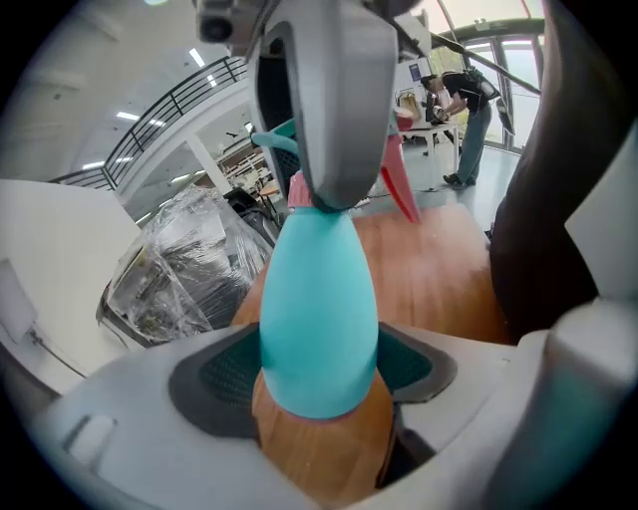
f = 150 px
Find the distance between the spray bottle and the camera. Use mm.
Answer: 56
